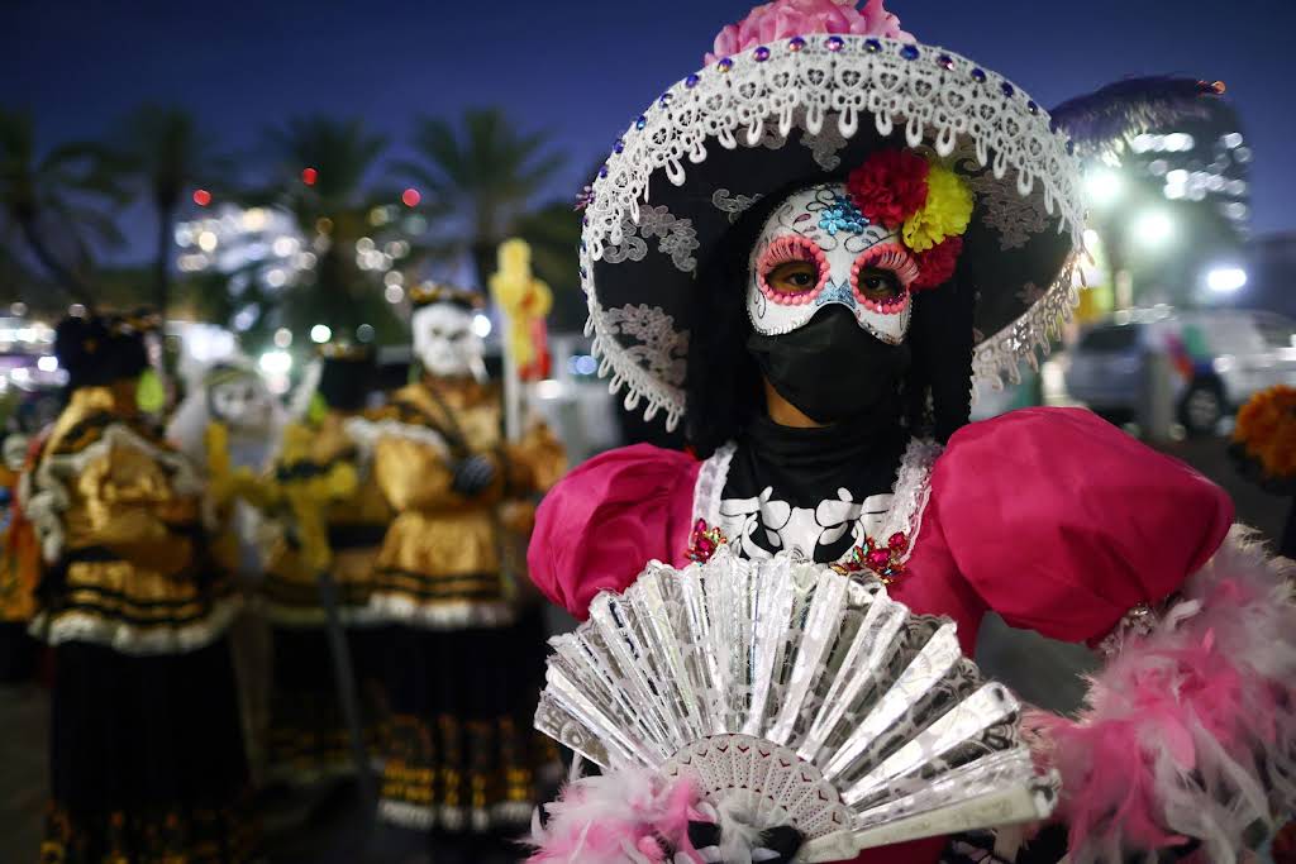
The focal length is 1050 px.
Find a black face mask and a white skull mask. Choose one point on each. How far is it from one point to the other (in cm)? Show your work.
Black face mask: at (830, 367), depth ≈ 102.7 cm
White skull mask: at (828, 267), depth ≈ 104.2 cm
Offset across the image ≈ 10.0 cm
Depth offset = 104.2 - 102.7 = 1.5 cm
Straight-line distance = sqrt(offset across the image^2 + depth offset^2) = sqrt(10.0^2 + 1.5^2) = 10.1 cm
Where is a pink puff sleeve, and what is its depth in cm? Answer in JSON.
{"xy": [1072, 520], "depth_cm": 88.6}
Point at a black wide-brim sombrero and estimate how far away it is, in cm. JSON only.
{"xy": [818, 143], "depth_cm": 106.6}
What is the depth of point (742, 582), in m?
0.901
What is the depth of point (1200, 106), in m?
1.061
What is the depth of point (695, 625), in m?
0.900
